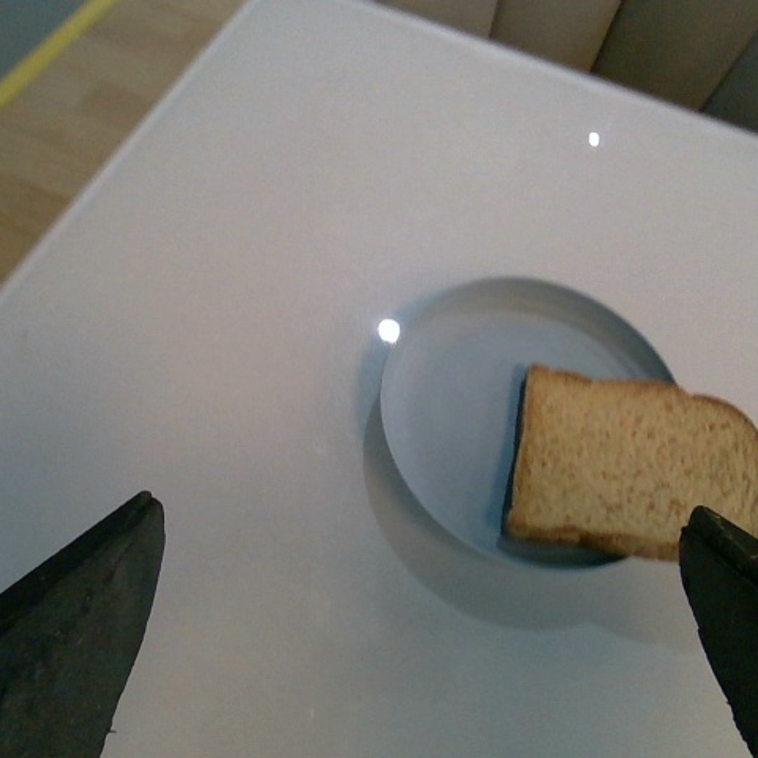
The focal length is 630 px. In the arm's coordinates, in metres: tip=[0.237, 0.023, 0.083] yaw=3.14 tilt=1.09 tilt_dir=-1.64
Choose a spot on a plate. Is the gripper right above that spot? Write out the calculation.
Plate: pixel (450, 403)
Spot straight below the gripper: (304, 698)
Offset right in the picture ≈ 0.082 m
Offset up in the picture ≈ 0.172 m
Picture right, in the arm's axes = (cos(yaw), sin(yaw)) = (cos(3.14), sin(3.14)) = (-1.000, 0.002)
Picture up, in the arm's axes = (-sin(yaw), cos(yaw)) = (-0.002, -1.000)
Move = offset right * picture right + offset up * picture up = 0.082 * (-1.000, 0.002) + 0.172 * (-0.002, -1.000) = (-0.082, -0.172) m
Target = tip + move = (0.237, 0.023) + (-0.082, -0.172) = (0.155, -0.149) m
Length of the move = sqrt((-0.082)^2 + (-0.172)^2) = 0.191 m
Lined up (within 0.02 m)? 0.191 >= 0.02, so no
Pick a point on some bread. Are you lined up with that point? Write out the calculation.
Bread: pixel (632, 463)
Spot straight below the gripper: (304, 698)
Offset right in the picture ≈ 0.177 m
Offset up in the picture ≈ 0.121 m
Picture right, in the arm's axes = (cos(yaw), sin(yaw)) = (cos(3.14), sin(3.14)) = (-1.000, 0.002)
Picture up, in the arm's axes = (-sin(yaw), cos(yaw)) = (-0.002, -1.000)
Move = offset right * picture right + offset up * picture up = 0.177 * (-1.000, 0.002) + 0.121 * (-0.002, -1.000) = (-0.177, -0.121) m
Target = tip + move = (0.237, 0.023) + (-0.177, -0.121) = (0.060, -0.098) m
Length of the move = sqrt((-0.177)^2 + (-0.121)^2) = 0.214 m
Lined up (within 0.02 m)? 0.214 >= 0.02, so no
